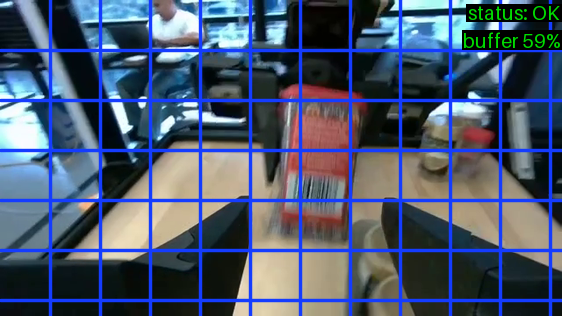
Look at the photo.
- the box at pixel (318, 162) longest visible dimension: 7.7 cm
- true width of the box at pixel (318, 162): 4.0 cm
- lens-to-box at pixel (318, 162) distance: 14.9 cm
